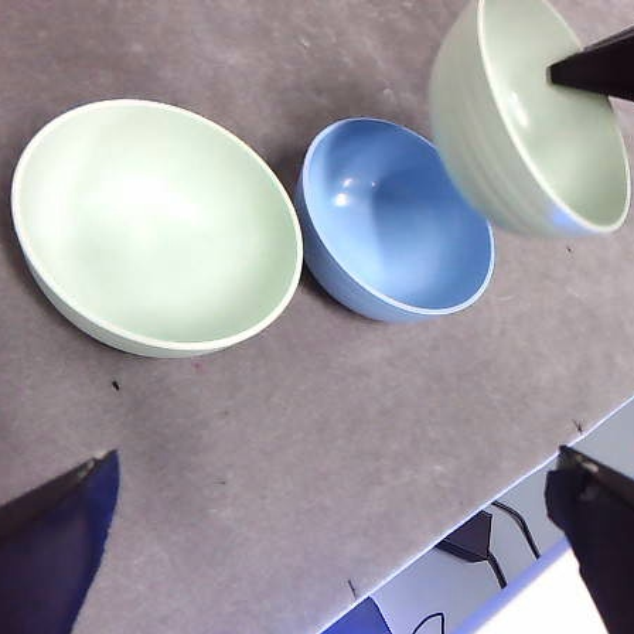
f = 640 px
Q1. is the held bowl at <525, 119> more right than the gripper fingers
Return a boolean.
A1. true

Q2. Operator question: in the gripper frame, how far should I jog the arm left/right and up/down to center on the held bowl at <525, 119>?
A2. 11.5 centimeters right and 6.0 centimeters up

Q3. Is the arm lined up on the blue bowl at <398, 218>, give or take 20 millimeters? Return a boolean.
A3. false

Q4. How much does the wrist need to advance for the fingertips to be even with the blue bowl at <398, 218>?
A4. approximately 32.8 centimeters

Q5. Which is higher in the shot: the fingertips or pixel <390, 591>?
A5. the fingertips

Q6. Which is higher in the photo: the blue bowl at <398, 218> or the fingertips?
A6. the blue bowl at <398, 218>

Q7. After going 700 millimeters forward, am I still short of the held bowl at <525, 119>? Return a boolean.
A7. false

